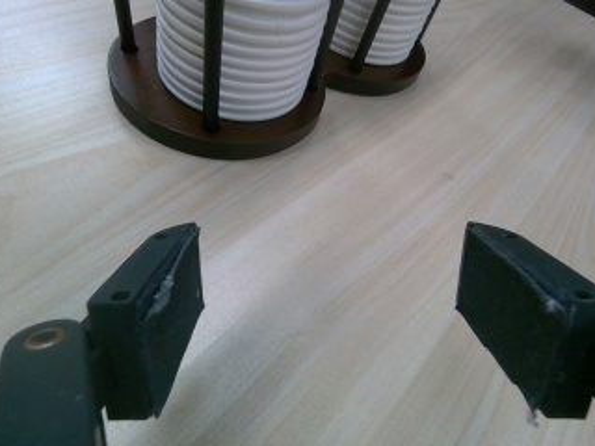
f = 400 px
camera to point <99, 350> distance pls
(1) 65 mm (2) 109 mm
(1) 65 mm
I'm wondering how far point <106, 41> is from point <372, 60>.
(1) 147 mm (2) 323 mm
(1) 147 mm
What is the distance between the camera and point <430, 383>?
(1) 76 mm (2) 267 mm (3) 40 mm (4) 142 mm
(4) 142 mm
